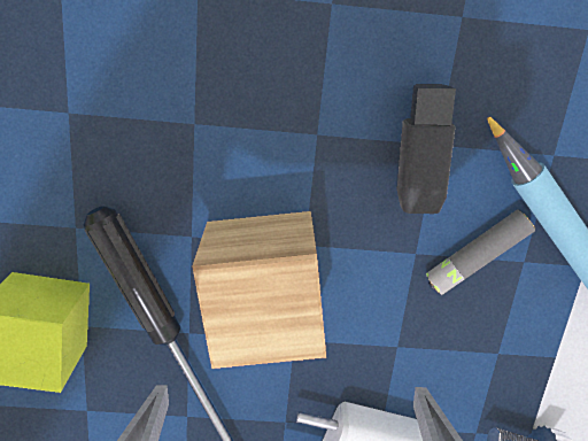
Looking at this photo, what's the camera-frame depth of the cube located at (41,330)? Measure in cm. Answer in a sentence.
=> From where the picture was taken, the cube located at (41,330) is about 19.5 centimetres away.
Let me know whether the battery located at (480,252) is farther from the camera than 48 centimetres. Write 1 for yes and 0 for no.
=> 0
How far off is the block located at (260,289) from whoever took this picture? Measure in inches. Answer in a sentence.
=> The range from the camera to the block located at (260,289) is 7.1 inches.
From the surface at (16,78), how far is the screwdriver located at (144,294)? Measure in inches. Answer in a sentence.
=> Measured in 3D, the distance from the surface at (16,78) to the screwdriver located at (144,294) is 3.6 inches.
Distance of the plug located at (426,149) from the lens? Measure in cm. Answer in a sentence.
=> The estimated depth of the plug located at (426,149) from the camera is 19.0 centimetres.
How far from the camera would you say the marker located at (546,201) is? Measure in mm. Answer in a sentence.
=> Along the camera's viewing axis, the marker located at (546,201) is 200 millimetres out.
